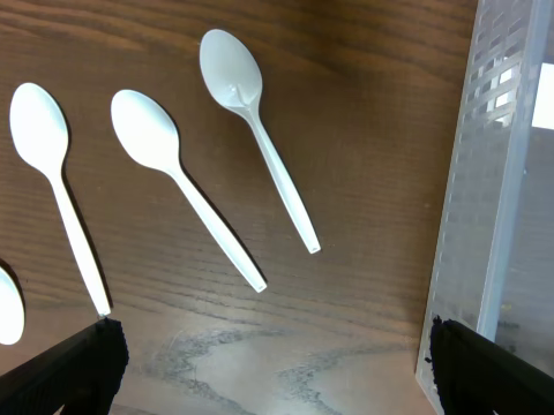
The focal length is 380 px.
1. If a wiper moved rightward across the whole photo, which would it pass later, the white spoon near 144,126 or the white plastic utensil near 38,128?
[1] the white plastic utensil
[2] the white spoon
[2]
2. To push the white spoon near 144,126 closer to the white plastic utensil near 38,128, which way in the camera image should the gripper shove it, right or left?
[1] right
[2] left
[2]
